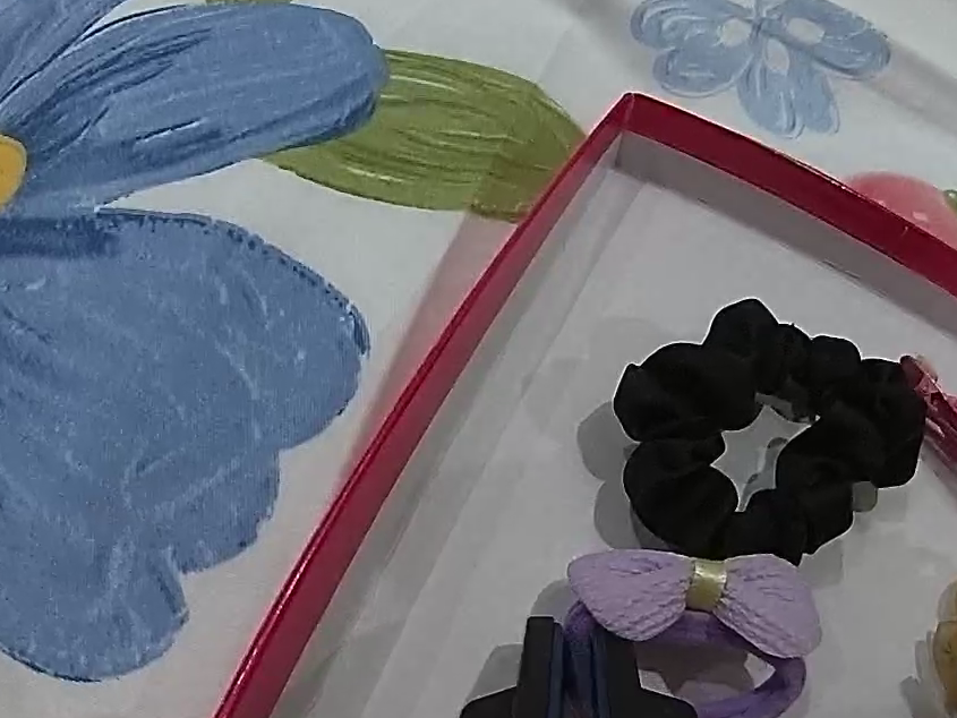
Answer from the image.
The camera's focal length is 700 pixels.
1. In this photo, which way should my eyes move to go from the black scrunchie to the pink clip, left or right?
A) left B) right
B
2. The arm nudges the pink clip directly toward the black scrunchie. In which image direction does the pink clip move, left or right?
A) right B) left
B
